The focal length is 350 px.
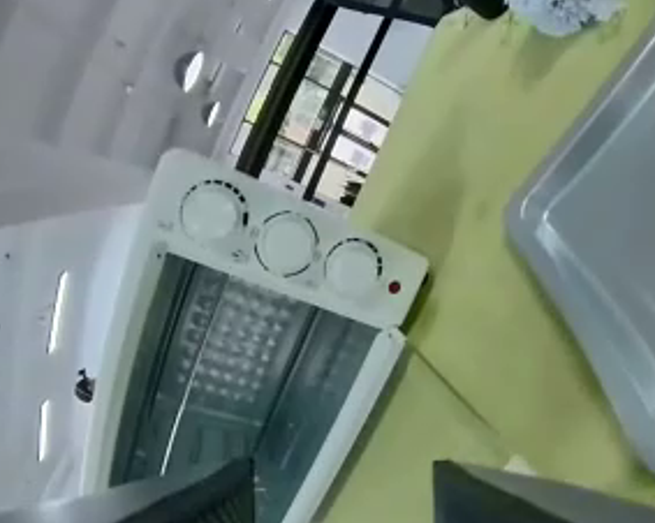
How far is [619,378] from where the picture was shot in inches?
5.22

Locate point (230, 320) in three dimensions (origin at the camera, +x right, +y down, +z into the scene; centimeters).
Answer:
(-15.8, 9.4, 54.9)

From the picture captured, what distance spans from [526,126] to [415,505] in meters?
0.351

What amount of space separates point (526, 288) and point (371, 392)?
17.0 centimetres

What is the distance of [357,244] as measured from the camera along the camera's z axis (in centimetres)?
30.1

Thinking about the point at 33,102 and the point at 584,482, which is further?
the point at 33,102

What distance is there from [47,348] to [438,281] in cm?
601.6

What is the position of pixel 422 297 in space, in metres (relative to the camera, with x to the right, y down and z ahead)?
(0.099, 0.037, 0.357)

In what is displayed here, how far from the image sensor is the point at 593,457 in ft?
0.457

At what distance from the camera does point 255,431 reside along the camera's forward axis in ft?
1.867

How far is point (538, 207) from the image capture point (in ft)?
0.785

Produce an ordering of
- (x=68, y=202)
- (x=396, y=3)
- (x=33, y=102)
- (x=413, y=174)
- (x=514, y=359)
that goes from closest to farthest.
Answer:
1. (x=514, y=359)
2. (x=413, y=174)
3. (x=396, y=3)
4. (x=68, y=202)
5. (x=33, y=102)

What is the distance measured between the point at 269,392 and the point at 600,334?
0.531m

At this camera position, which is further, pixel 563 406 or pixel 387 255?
pixel 387 255

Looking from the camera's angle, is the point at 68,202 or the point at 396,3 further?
the point at 68,202

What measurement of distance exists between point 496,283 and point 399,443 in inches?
6.60

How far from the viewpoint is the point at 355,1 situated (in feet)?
2.534

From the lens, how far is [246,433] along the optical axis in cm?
55.8

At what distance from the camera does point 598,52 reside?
0.233 metres

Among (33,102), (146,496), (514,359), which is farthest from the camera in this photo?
(33,102)

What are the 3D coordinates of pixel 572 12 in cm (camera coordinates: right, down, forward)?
(21.3, -22.6, 24.0)

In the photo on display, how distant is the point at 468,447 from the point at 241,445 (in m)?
0.428

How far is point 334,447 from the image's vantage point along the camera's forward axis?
33.2 centimetres
